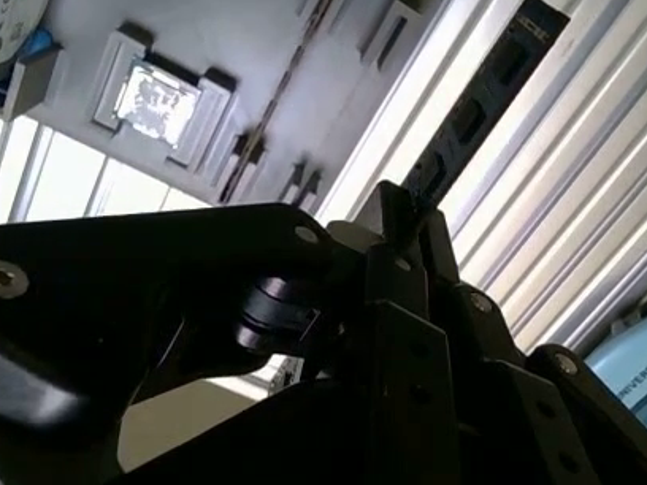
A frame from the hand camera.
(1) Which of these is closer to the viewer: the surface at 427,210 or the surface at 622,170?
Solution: The surface at 427,210.
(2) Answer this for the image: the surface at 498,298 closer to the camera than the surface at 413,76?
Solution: No.
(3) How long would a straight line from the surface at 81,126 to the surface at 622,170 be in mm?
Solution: 309 mm.
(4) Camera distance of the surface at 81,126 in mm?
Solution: 359 mm.
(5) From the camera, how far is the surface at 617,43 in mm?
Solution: 319 mm.
